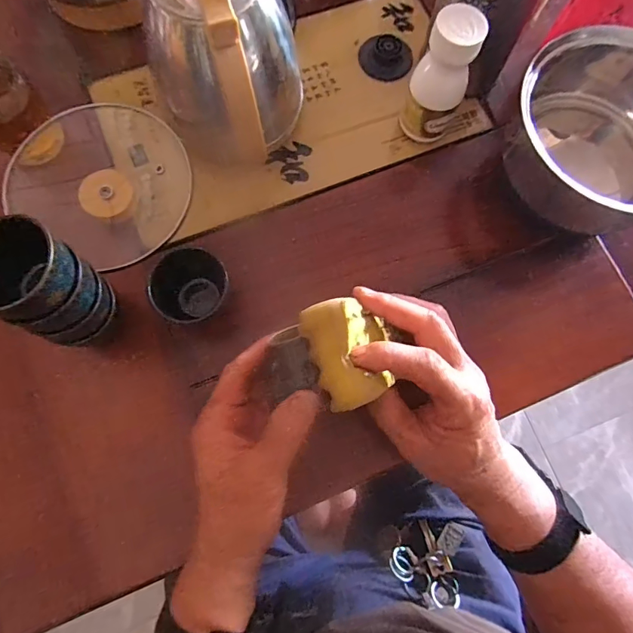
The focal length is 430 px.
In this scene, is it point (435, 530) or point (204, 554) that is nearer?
point (204, 554)

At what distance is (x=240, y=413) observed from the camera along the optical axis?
0.298 m

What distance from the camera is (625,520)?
101.2 centimetres

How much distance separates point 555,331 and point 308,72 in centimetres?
35.5

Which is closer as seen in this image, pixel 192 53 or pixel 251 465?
pixel 251 465

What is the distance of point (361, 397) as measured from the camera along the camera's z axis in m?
0.265

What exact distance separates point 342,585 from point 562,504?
0.872ft

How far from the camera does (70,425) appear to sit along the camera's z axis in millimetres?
370

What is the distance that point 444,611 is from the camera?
44.4 centimetres

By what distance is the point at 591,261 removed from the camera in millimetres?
401

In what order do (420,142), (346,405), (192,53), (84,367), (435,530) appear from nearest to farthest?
(346,405), (192,53), (84,367), (420,142), (435,530)

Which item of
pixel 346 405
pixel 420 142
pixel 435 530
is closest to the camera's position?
pixel 346 405

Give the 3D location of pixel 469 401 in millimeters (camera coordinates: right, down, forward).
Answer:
(96, 53, 271)

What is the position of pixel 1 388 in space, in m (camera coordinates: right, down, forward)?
(-0.260, 0.060, 0.357)

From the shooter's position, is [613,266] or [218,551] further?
[613,266]

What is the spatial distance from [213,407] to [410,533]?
341 millimetres

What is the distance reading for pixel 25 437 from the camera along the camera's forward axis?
0.357 meters

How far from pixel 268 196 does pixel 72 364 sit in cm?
24.3

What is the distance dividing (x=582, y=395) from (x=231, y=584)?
106.1cm

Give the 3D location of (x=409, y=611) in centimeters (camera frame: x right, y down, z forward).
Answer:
(9.2, 29.1, 42.7)

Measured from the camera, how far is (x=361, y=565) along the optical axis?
503 millimetres

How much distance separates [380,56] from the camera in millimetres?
442

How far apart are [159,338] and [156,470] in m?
0.119
